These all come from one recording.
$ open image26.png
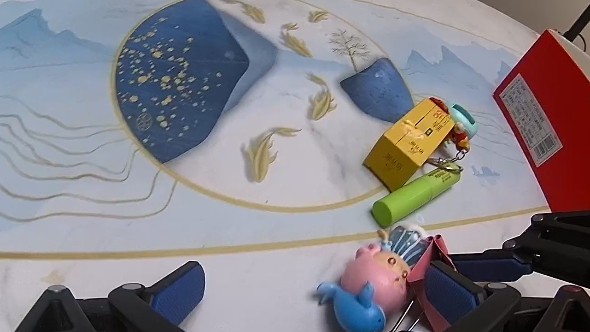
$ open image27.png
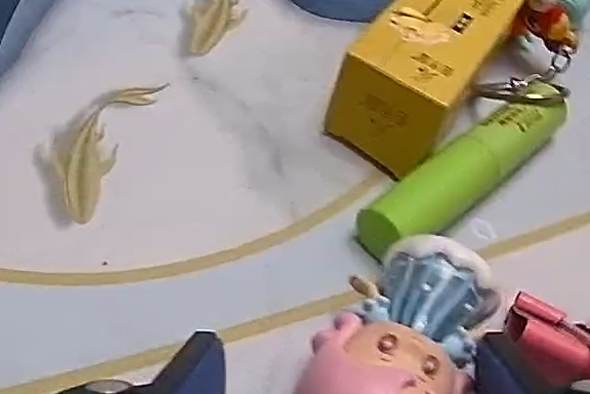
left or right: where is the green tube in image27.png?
Right.
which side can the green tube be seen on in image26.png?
Right.
